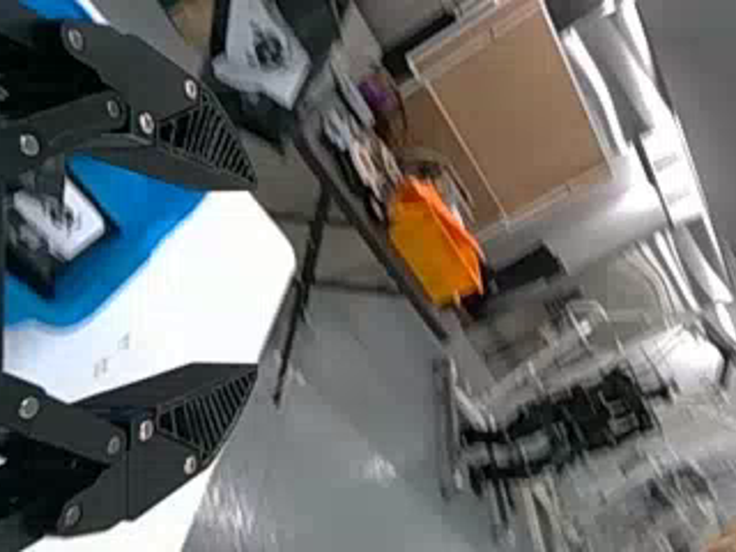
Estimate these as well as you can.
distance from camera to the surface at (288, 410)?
Approximately 1972 millimetres.

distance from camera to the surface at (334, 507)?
Approximately 1910 millimetres.

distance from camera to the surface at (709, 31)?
Approximately 3076 millimetres.

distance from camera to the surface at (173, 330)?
Approximately 546 millimetres.

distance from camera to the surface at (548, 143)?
Approximately 3358 millimetres.

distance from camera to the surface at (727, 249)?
Approximately 4533 millimetres.

